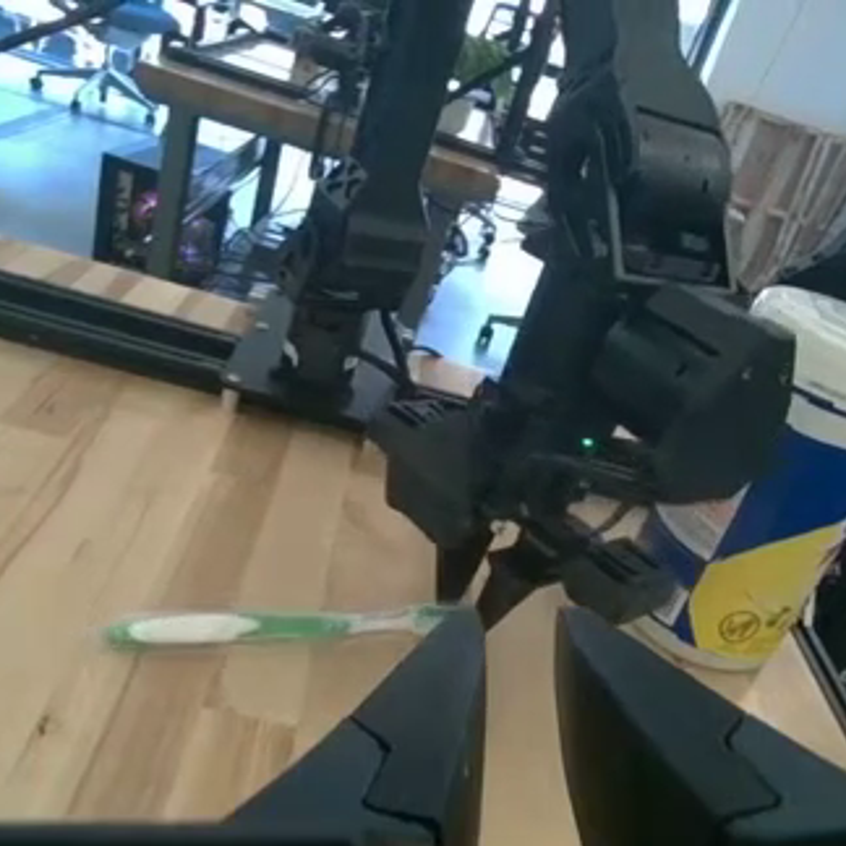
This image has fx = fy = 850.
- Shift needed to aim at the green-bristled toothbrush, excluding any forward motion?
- It needs 13.8cm left and 15.6cm down.
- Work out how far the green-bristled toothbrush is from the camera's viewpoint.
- It's about 41.5cm away.
